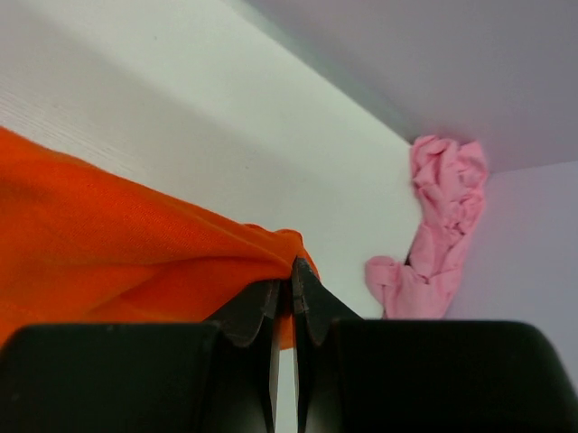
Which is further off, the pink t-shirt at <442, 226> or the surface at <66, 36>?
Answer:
the pink t-shirt at <442, 226>
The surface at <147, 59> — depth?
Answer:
39.9 centimeters
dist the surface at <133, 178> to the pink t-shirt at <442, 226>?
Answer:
42.7 centimeters
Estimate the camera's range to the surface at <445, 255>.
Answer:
51.7 centimeters
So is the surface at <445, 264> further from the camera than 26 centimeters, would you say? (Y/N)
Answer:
Y
